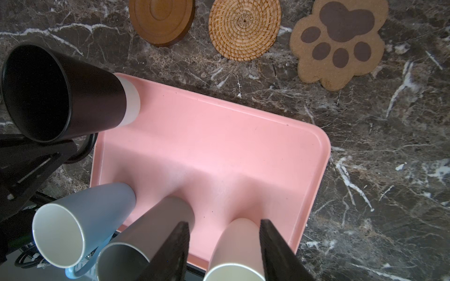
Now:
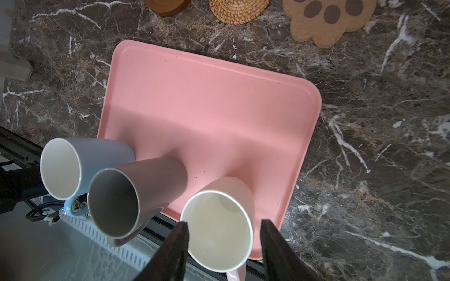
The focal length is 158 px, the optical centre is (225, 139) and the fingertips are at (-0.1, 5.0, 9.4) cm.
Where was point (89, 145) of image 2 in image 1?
[88, 202]
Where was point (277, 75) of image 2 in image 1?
[285, 118]
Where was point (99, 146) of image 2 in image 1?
[96, 198]
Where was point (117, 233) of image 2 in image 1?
out of view
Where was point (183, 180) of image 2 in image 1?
[190, 221]
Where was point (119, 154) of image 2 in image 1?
[118, 199]
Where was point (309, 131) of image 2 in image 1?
[319, 174]
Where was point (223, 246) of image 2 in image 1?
out of view
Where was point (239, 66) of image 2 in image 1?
[245, 107]
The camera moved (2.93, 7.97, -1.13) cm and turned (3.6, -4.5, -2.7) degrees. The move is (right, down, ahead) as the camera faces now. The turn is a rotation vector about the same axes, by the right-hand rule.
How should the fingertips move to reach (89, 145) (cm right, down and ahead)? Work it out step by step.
Match in image 1: (88, 202)
Lens distortion: small
With the camera's turn undone = (88, 202) rotated by (-3.6, 4.5, 2.7) degrees = (102, 203)
Shift in y = 203 - 145 = 58 px
Pixels from centre = 203 - 139 = 64 px
Depth = (focal length × move down - pixels from centre × move ahead) / shift = (158 × 7.97 - 64 × (-1.13)) / 58 = (1259.26 - (-72.32)) / 58 = 1331.58 / 58 = 23.0 cm
Right of the camera ≈ -19.8 cm
Down from the camera ≈ 0.7 cm
Offset = (right, down, depth) - fingertips = (-19.8, 0.7, 23.0) - (-0.1, 5.0, 9.4) = (-19.7, -4.3, 13.6) cm
Between the fingers? no
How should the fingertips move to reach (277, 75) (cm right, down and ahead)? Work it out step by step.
Match in image 1: (285, 118)
Lens distortion: small
With the camera's turn undone = (285, 118) rotated by (-3.6, 4.5, 2.7) degrees = (300, 131)
Shift in y = 131 - 75 = 56 px
Pixels from centre = 131 - 139 = -8 px
Depth = (focal length × move down - pixels from centre × move ahead) / shift = (158 × 7.97 - (-8) × (-1.13)) / 56 = (1259.26 - 9.04) / 56 = 1250.22 / 56 = 22.3 cm
Right of the camera ≈ 7.3 cm
Down from the camera ≈ -8.5 cm
Offset = (right, down, depth) - fingertips = (7.3, -8.5, 22.3) - (-0.1, 5.0, 9.4) = (7.4, -13.5, 12.9) cm
Between the fingers? no
